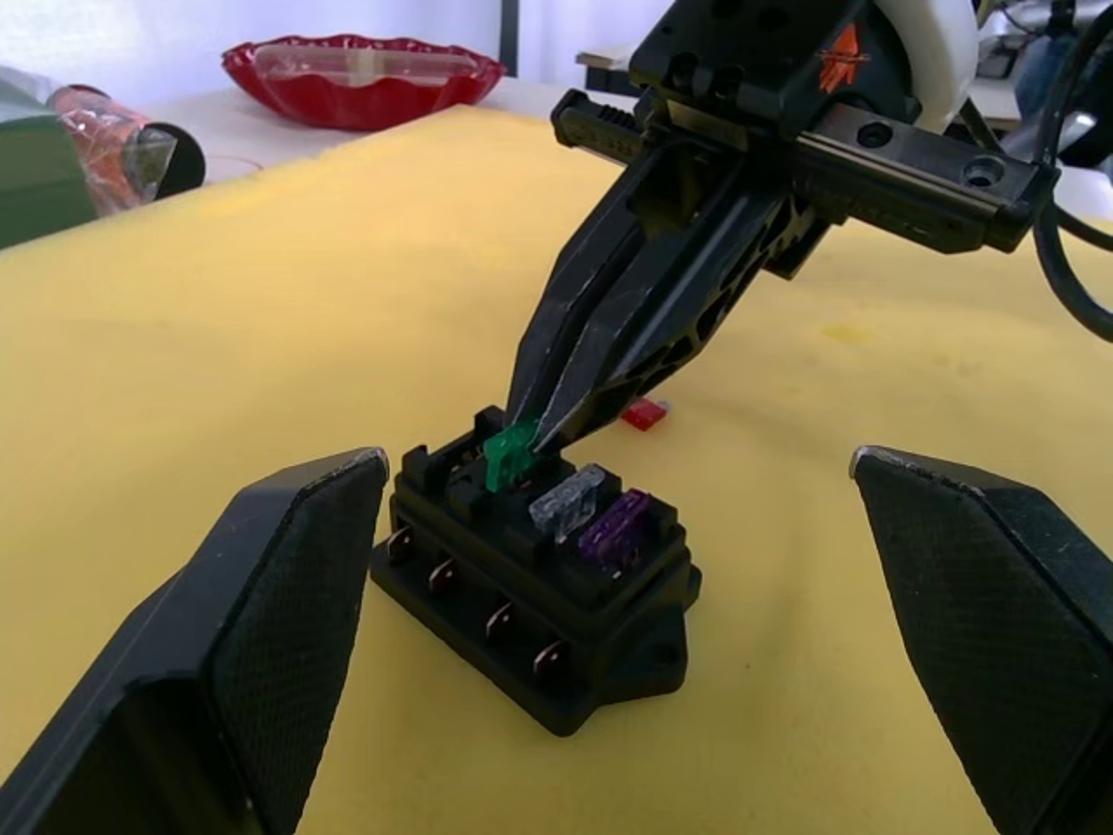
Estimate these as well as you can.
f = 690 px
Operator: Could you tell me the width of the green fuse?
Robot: 1.1 cm
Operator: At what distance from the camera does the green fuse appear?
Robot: 14.9 cm
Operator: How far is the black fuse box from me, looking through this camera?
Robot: 14.5 cm
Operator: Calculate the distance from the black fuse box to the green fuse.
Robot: 3.1 cm
